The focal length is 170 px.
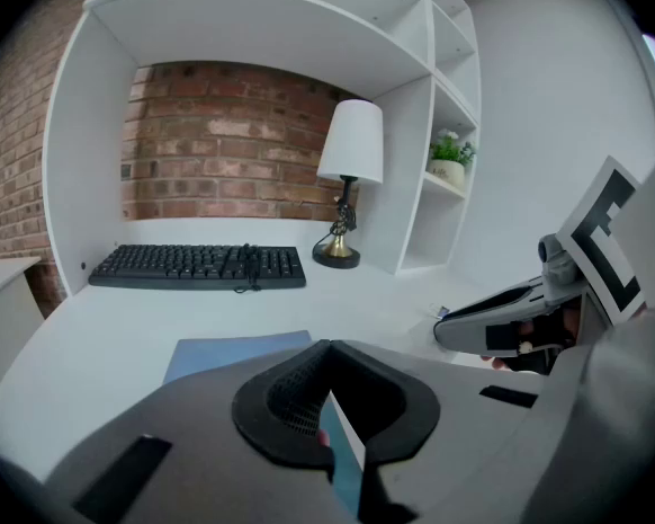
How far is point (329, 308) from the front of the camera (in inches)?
10.27

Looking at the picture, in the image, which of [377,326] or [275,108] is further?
[275,108]

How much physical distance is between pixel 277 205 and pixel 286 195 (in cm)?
4.3

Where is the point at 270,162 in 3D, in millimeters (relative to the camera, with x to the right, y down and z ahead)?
(-169, -295, 448)

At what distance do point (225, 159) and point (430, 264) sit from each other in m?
0.690

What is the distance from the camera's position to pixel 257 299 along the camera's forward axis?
0.824 feet

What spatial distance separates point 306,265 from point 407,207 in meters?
0.271

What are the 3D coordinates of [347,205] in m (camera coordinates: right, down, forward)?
(0.049, -0.138, 0.403)

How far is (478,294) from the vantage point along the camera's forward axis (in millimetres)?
370

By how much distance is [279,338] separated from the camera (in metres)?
0.179

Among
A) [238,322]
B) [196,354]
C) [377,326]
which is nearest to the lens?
[196,354]

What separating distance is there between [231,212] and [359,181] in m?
0.380

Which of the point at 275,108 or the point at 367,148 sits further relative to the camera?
the point at 275,108

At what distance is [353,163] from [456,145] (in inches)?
14.57

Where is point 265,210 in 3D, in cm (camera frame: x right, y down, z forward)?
(-19.5, -16.2, 50.0)

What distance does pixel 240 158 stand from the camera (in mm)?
407

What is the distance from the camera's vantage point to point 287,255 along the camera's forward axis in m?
0.352

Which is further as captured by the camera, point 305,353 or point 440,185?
point 440,185

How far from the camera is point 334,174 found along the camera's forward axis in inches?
12.70

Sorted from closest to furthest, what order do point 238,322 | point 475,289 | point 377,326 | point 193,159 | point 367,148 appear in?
point 238,322 → point 377,326 → point 367,148 → point 193,159 → point 475,289

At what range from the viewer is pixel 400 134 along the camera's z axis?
1.143 ft

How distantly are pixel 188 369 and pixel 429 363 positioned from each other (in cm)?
19.4

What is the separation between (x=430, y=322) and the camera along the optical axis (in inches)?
9.91
